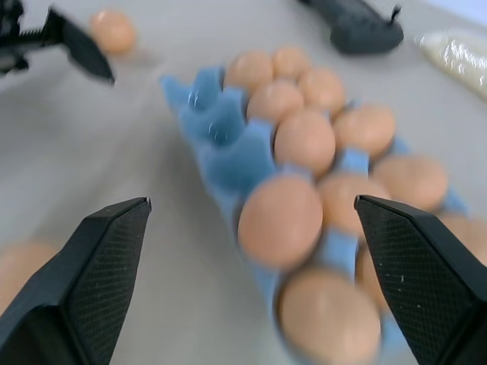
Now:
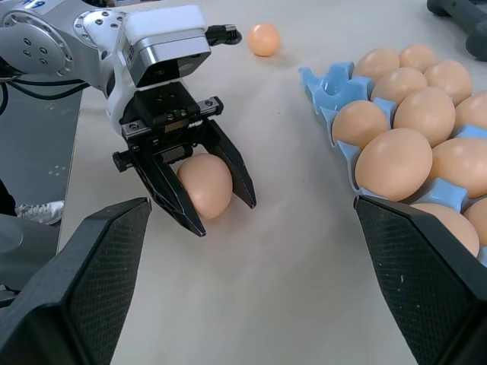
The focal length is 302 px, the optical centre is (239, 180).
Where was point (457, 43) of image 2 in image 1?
[322, 35]
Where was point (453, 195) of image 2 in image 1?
[346, 248]
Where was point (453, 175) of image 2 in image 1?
[343, 222]
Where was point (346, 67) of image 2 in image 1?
[216, 73]
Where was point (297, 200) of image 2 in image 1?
[175, 268]
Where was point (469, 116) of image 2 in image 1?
[348, 136]
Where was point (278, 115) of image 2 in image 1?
[141, 139]
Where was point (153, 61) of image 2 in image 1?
out of view
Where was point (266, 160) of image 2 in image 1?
hidden
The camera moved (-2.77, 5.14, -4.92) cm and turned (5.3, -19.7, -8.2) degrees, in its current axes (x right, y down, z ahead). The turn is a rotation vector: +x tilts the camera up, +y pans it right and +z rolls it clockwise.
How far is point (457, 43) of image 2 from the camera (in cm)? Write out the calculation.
Match in image 1: (322, 35)
Lens distortion: small
With the camera's turn undone = (322, 35) rotated by (-5.3, 19.7, 8.2) degrees = (467, 68)
Disparity in y = 68 − 43 = 25 px
Pixels from centre = 68 − 180 = -112 px
Depth = (focal length × move down − pixels from centre × move ahead) / disparity = (302 × 5.14 − (-112) × (-4.92)) / 25 = (1552.28 − 551.04) / 25 = 1001.24 / 25 = 40.0 cm
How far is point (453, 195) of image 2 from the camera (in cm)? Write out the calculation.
Match in image 1: (346, 248)
Lens distortion: small
With the camera's turn undone = (346, 248) rotated by (-5.3, 19.7, 8.2) degrees = (474, 323)
Disparity in y = 323 − 195 = 128 px
Pixels from centre = 323 − 180 = 143 px
Depth = (focal length × move down − pixels from centre × move ahead) / disparity = (302 × 5.14 − 143 × (-4.92)) / 128 = (1552.28 − (-703.56)) / 128 = 2255.84 / 128 = 17.6 cm
